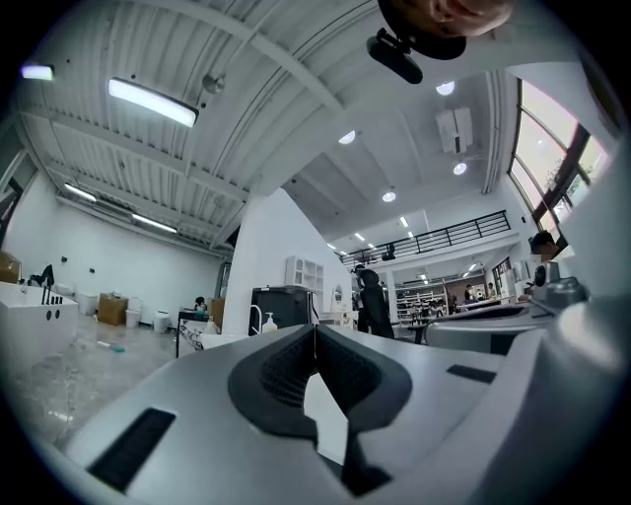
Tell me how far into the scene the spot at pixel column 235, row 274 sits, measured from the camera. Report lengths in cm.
That's 158.2 centimeters.
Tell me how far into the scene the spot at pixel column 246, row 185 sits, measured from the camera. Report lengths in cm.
That's 215.5 centimeters.
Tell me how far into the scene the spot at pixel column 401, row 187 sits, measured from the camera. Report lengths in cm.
That's 564.5 centimeters.
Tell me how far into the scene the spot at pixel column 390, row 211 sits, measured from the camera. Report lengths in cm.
That's 616.1 centimeters.
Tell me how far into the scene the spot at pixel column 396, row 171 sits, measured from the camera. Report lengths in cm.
That's 492.4 centimeters.
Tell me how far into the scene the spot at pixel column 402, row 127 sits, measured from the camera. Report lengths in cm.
That's 334.6 centimeters.
